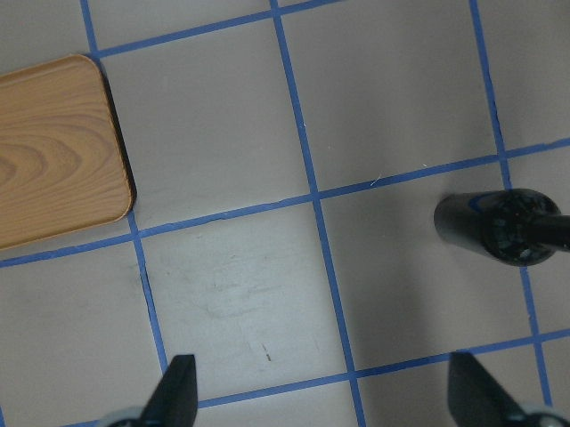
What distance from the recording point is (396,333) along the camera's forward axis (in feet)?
1.756

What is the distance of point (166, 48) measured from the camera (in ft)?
1.741

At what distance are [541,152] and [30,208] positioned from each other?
2.172 feet

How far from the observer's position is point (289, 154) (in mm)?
531

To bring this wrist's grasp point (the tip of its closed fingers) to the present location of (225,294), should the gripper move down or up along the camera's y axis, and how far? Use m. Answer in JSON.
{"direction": "down", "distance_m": 0.047}

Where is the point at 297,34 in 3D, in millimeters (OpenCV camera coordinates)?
(12, -230, 524)

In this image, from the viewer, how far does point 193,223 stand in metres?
0.540

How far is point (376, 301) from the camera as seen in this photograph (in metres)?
0.535

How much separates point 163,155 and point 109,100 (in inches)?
3.92

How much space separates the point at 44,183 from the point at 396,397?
0.539 meters

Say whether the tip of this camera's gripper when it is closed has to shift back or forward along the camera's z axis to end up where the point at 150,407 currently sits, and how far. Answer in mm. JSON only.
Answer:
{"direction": "back", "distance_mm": 48}

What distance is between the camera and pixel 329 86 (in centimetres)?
52.5

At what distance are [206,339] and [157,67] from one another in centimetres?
36.1

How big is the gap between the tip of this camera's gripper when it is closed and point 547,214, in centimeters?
27.9

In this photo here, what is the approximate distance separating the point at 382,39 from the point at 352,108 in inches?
3.66

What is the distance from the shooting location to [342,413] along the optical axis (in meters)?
0.542

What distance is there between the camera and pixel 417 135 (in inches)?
20.63

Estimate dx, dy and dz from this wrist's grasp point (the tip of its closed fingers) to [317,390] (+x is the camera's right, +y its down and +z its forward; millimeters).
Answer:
(27, 174, 382)

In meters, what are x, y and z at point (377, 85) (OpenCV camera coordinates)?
(0.114, -0.164, 0.523)

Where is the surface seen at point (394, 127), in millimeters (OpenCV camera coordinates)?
(137, -111, 525)

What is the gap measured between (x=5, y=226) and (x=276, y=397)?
42.4cm

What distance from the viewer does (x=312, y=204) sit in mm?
533
